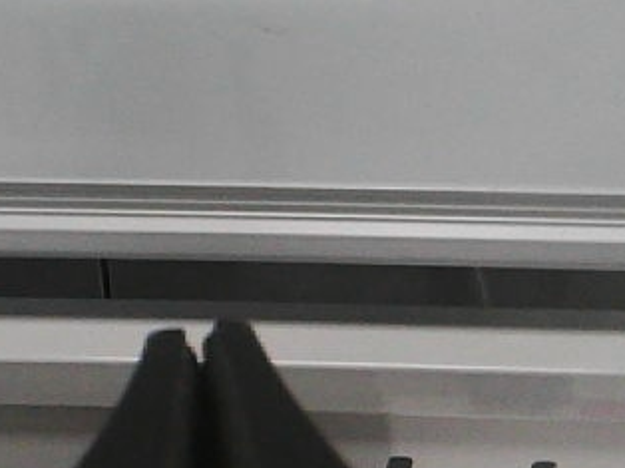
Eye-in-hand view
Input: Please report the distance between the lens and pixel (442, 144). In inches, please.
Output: Approximately 8.2in.
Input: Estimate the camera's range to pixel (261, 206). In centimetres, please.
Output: 22.0cm, roughly.
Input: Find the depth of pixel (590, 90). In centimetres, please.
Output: 19.8cm from the camera.
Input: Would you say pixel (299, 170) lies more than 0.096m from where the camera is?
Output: Yes
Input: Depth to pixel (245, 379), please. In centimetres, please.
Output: Estimated at 9.9cm.
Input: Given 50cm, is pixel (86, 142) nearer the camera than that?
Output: Yes
